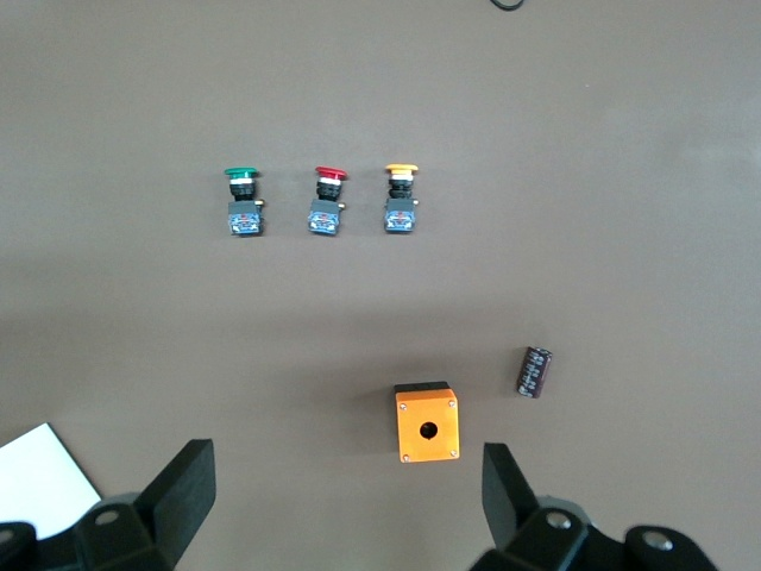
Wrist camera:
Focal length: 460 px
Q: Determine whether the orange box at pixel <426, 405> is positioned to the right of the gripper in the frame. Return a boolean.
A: True
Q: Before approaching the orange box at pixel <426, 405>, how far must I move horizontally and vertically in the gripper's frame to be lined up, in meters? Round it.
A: 0.07 m right, 0.13 m down
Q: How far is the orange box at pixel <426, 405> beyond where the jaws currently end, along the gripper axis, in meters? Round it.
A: 0.38 m
